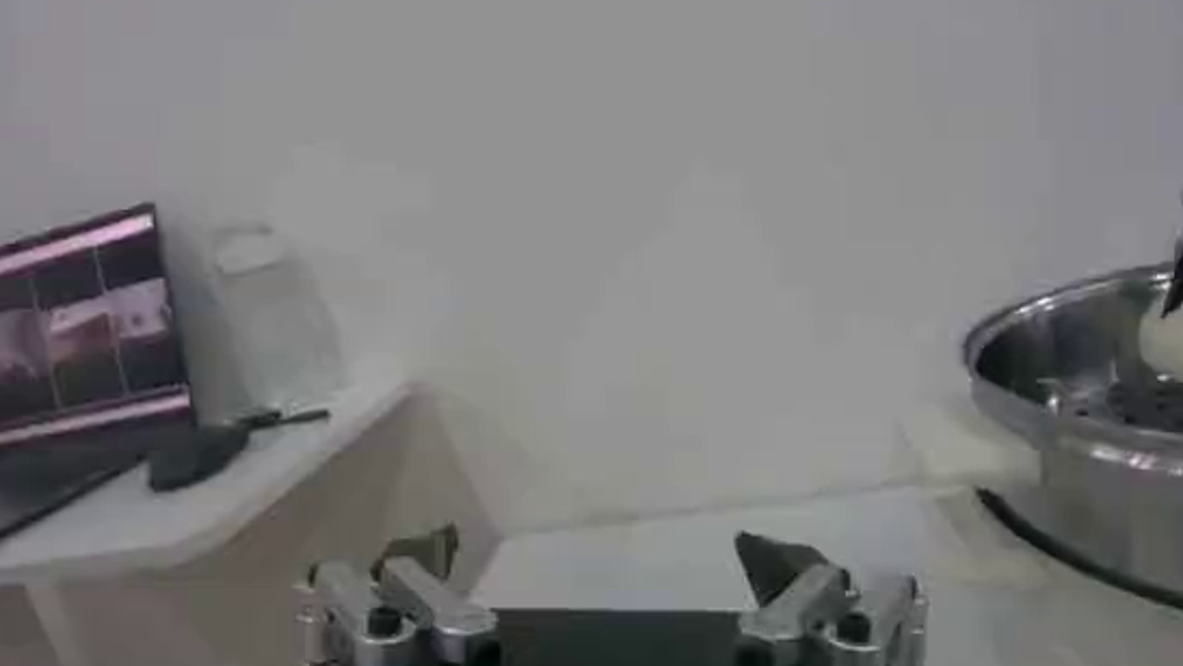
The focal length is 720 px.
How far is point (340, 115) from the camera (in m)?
0.746
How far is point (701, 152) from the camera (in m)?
0.673
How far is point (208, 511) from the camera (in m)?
0.531
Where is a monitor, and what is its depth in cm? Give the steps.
Pixel: (57, 312)
Edge pixels: (41, 236), (80, 433)
Size in pixels = √((80 − 41)² + (433 − 236)²) = 201 px
Physical size ≈ 24.2 cm
Distance from the camera = focal length × physical size / size in pixels = 720 × 24.2 / 201 = 86.7 cm
